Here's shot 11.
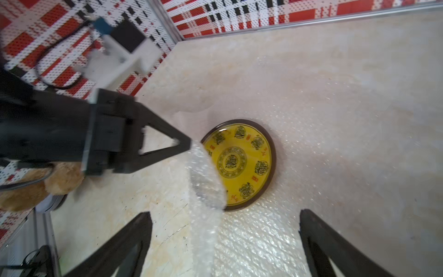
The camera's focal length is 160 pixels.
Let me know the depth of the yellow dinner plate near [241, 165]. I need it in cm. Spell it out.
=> twenty-six centimetres
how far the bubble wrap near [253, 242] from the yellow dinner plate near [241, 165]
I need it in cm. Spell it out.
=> ten centimetres
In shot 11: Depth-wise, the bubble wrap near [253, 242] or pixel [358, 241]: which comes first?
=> pixel [358, 241]
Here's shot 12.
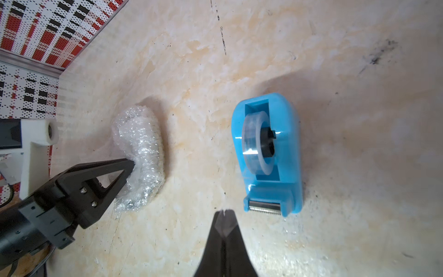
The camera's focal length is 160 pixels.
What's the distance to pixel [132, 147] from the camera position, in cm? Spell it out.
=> twenty-three centimetres
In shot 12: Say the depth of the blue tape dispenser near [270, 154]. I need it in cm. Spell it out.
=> twelve centimetres
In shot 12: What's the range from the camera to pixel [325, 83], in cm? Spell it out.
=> fifteen centimetres
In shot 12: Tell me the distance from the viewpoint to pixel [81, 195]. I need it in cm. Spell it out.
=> nineteen centimetres
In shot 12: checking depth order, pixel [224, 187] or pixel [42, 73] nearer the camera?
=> pixel [224, 187]
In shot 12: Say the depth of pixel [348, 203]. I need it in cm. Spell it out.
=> thirteen centimetres
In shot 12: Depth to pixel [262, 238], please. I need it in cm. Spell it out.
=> sixteen centimetres
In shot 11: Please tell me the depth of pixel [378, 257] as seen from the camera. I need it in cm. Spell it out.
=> sixteen centimetres
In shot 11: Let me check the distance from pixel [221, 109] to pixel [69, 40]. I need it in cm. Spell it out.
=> fifty-three centimetres
